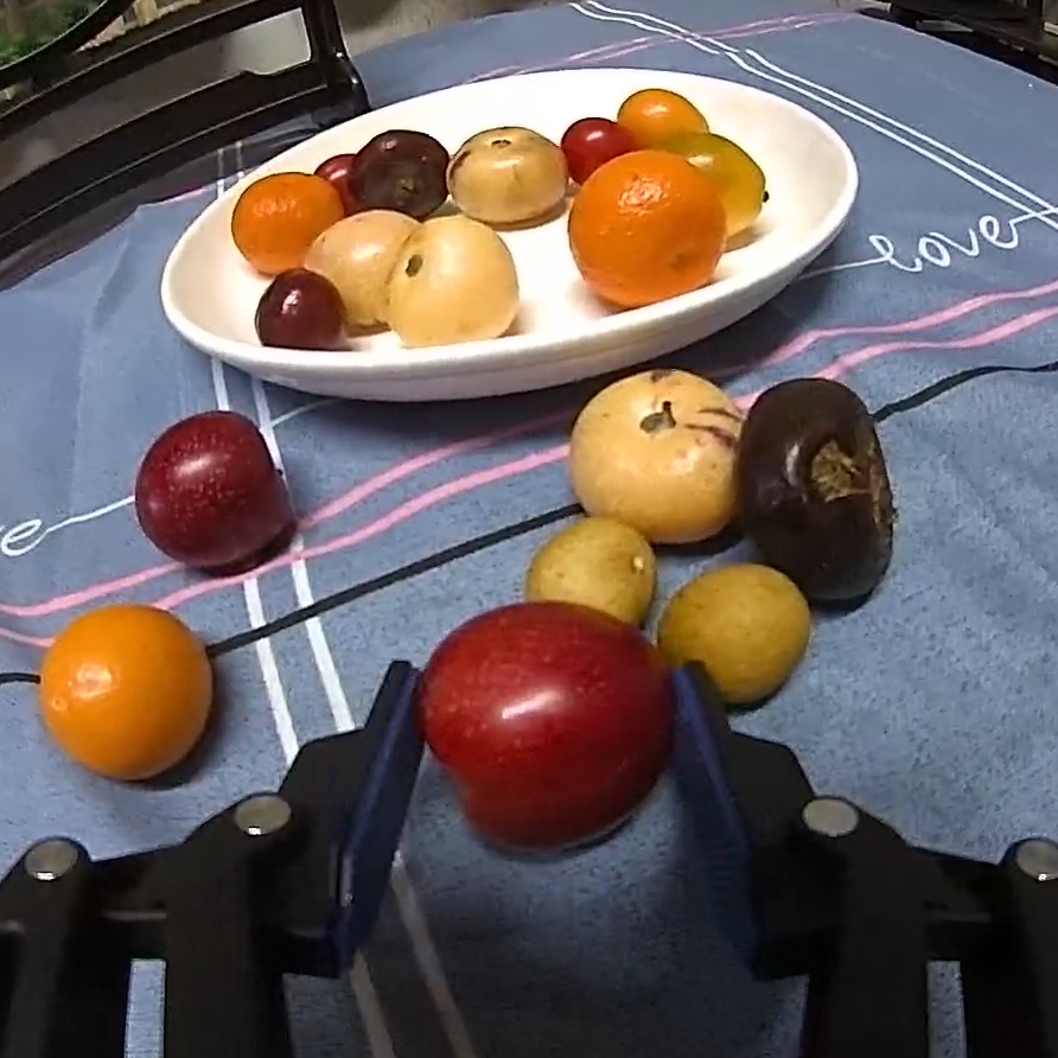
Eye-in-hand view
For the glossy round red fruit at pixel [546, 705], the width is 1.5 inches.
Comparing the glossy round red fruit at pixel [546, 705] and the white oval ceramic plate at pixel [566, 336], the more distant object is the white oval ceramic plate.
